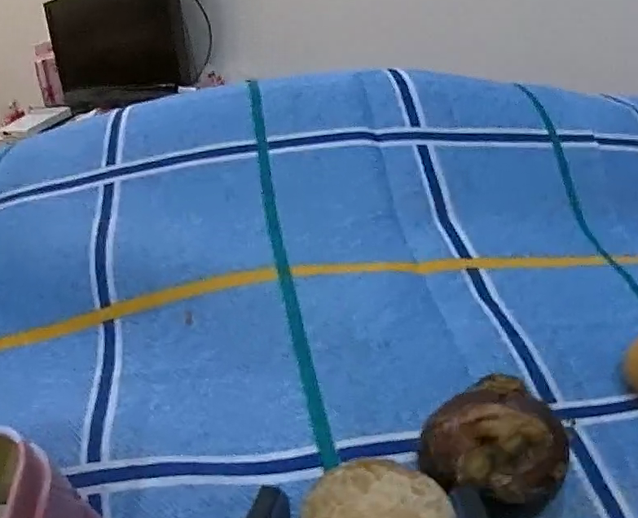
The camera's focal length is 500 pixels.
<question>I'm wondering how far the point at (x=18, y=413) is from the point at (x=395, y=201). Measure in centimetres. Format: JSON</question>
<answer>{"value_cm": 18.7}</answer>
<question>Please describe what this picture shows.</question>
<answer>The picture shows a blue cloth with navy, white, green and yellow stripes, on which rest a dark brownish-purple round item, a pale beige round item and a pink container, with a black screen against a pale wall behind.</answer>
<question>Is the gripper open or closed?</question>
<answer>Open, with its fingers apart</answer>
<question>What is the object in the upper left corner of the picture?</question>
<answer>A black flat screen</answer>
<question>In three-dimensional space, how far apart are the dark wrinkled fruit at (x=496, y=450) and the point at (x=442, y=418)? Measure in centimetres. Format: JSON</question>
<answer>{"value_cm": 1.8}</answer>
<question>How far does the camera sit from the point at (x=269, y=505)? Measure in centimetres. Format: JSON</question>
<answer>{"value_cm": 9.8}</answer>
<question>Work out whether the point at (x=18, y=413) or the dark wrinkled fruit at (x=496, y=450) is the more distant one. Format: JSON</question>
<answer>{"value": "point at (x=18, y=413)"}</answer>
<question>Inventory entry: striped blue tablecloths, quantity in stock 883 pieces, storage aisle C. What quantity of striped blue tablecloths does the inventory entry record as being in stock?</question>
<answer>The entry records 883 pieces in stock.</answer>
